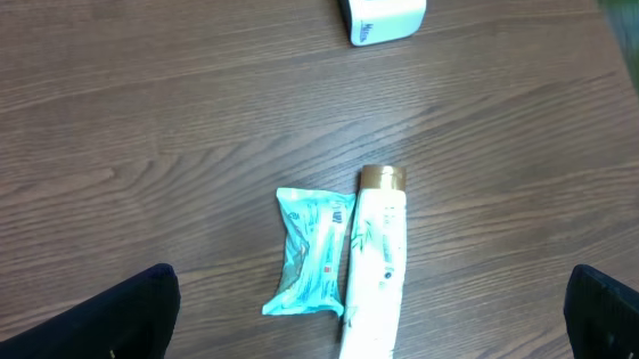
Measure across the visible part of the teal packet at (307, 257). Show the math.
Actual size: about 12.0 cm
Edges: (302, 312), (315, 191)
Size in pixels = sqrt((315 - 302)^2 + (312 - 191)^2) = 122 px
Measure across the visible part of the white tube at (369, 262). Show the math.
Actual size: about 5.5 cm
Edges: (350, 261), (404, 266)
Size in pixels = sqrt((404 - 350)^2 + (266 - 261)^2) = 54 px
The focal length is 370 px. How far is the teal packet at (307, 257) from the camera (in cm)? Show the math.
Distance = focal length * actual size / size in pixels = 370 * 12.0 / 122 = 36.4 cm
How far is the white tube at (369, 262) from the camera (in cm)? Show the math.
Distance = focal length * actual size / size in pixels = 370 * 5.5 / 54 = 37.7 cm
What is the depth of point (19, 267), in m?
0.358
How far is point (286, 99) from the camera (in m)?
0.430
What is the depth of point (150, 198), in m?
0.387
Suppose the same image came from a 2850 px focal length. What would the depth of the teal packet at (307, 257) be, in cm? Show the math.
Distance = focal length * actual size / size in pixels = 2850 * 12.0 / 122 = 280.3 cm
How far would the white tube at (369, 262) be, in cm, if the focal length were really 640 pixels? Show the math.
Distance = focal length * actual size / size in pixels = 640 * 5.5 / 54 = 65.2 cm
